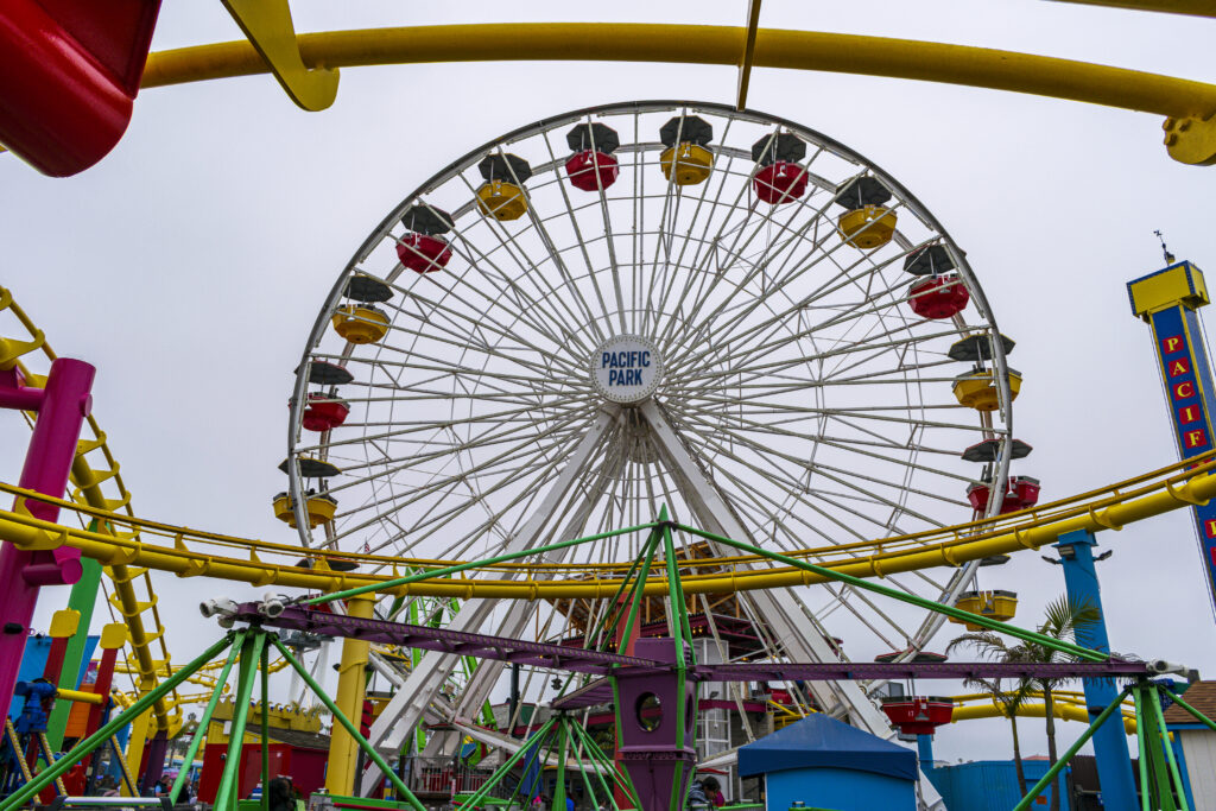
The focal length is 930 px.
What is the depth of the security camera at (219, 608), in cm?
585.0
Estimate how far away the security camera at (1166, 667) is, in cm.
693.4
